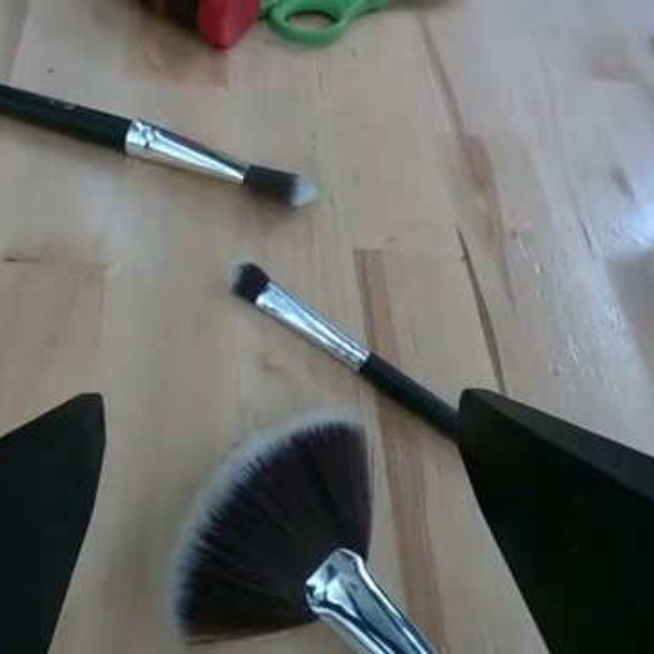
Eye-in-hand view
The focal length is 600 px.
Q: With sorted(objs, key=lambda o: -o.x), would the handle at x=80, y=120 appear before or after a detection at the image's centre column?
A: after
Q: Suppose the image is mirrored so that its left and right trade places. Is the handle then on the right or left side?
A: right
